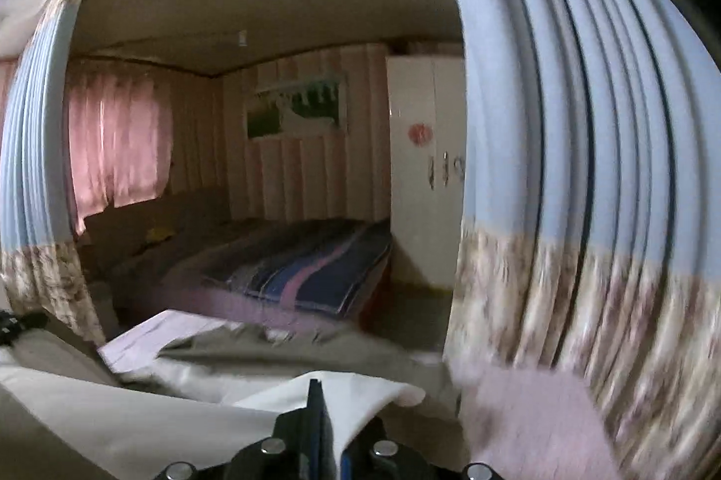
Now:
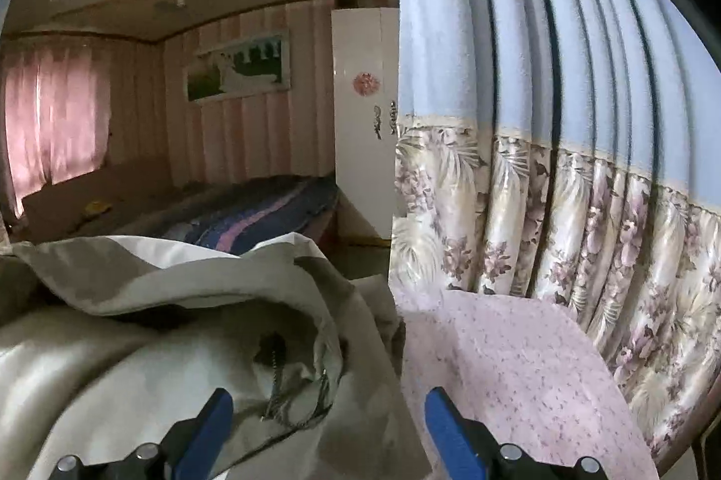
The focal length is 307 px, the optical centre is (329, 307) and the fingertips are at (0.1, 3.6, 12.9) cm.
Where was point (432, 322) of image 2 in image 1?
[476, 390]
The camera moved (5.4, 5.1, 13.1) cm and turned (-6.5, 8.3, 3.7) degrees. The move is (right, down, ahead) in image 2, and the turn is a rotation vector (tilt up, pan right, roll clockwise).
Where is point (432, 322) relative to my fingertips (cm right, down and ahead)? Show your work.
In image 1: (476, 390)
Lens distortion: too large to triangulate
Depth ≈ 33.8 cm
Right of the camera ≈ 11.9 cm
Down from the camera ≈ 1.7 cm
Offset = (right, down, depth) - fingertips = (11.9, 1.7, 33.8) - (0.1, 3.6, 12.9) = (11.8, -1.9, 20.9) cm
Between the fingers? no
